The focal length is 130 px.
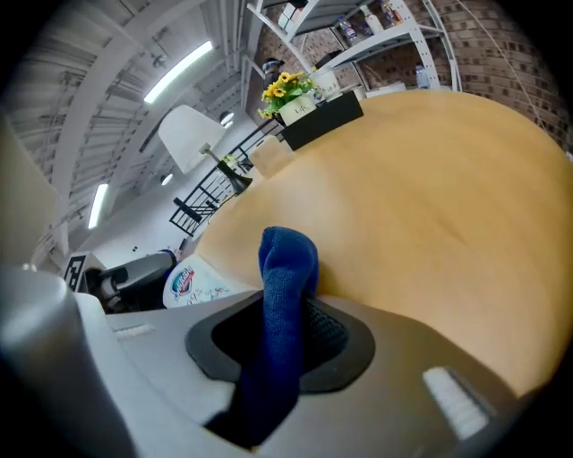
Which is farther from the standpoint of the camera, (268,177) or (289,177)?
(268,177)

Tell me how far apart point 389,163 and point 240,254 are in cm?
27.0

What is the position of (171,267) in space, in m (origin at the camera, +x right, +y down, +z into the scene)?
(-0.127, 0.049, 0.122)

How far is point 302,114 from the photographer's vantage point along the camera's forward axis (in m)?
0.368

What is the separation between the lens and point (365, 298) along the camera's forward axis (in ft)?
0.284

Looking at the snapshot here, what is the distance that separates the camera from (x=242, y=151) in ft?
9.110

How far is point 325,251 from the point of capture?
0.441 feet

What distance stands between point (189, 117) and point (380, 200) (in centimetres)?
52.1

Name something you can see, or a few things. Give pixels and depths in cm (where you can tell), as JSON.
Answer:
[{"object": "dispenser", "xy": [192, 284]}, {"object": "cloth", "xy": [288, 269], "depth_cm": 9.3}]

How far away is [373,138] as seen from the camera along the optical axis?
201 mm

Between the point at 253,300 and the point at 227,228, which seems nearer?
the point at 253,300

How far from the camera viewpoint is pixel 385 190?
13.0 centimetres

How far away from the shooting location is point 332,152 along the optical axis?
10.11 inches

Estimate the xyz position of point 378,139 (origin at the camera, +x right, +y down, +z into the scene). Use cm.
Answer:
(16.7, -15.0, 18.9)

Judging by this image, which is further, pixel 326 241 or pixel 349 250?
pixel 326 241

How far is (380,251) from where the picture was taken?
0.330 feet

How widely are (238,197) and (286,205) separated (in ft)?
0.971

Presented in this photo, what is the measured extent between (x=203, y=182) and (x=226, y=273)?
11.449 ft
